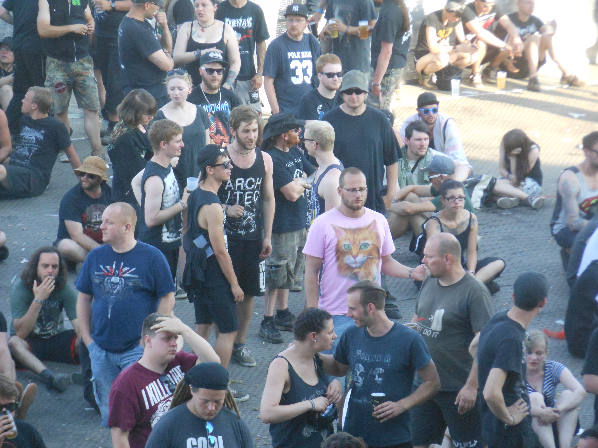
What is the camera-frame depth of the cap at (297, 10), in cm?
3100.0
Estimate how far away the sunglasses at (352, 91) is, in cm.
2640.0
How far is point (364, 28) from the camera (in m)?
33.458
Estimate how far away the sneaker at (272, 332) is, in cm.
2748.2
